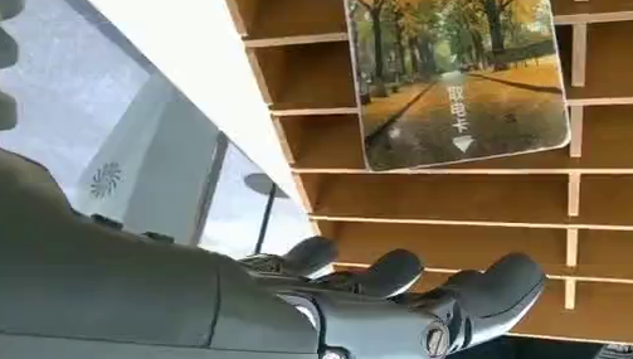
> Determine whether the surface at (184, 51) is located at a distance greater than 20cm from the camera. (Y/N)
Y
